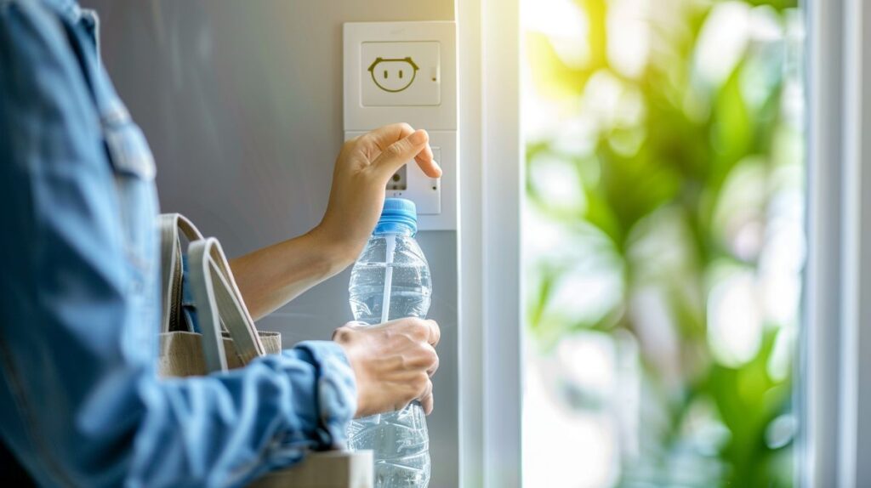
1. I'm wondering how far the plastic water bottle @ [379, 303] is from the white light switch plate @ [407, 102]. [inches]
Around 6.6 in.
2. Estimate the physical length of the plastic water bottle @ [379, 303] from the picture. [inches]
Probably 8.7 in.
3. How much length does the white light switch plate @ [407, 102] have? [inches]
Roughly 6.5 in.
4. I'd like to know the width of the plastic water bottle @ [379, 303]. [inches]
It measures about 2.1 in.
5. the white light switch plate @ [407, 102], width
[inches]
Just about 3.5 in.
